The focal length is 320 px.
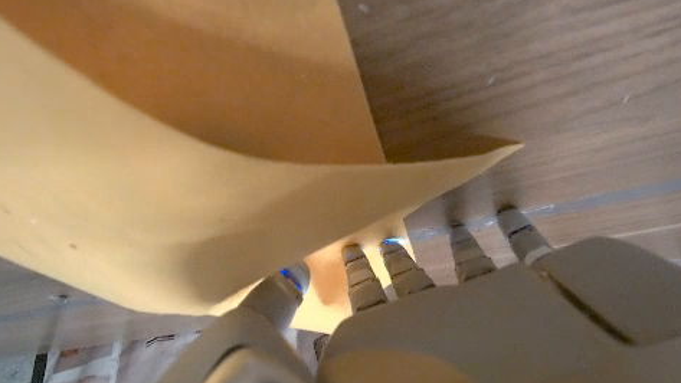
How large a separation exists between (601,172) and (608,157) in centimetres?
1.0

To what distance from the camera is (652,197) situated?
5.27 inches

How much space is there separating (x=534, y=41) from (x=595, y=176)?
0.252 ft

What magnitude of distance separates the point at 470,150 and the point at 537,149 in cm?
2.2

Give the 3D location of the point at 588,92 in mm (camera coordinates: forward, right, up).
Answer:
(79, 63, 23)

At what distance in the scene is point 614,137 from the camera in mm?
94

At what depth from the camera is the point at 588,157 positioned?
0.339ft

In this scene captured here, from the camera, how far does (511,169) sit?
0.108 meters

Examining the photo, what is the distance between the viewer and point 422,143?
3.69 inches

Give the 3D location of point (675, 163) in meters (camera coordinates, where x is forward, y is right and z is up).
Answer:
(0.110, 0.122, 0.009)

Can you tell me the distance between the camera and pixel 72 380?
0.613m

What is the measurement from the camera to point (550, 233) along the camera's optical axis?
0.157 metres

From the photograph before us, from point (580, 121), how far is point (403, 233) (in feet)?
0.238

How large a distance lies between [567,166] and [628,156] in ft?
0.064

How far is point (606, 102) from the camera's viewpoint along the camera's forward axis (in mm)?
82

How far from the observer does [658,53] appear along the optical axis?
0.230ft

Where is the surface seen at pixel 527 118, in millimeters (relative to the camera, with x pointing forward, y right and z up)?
(87, 52, 18)

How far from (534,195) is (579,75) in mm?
60
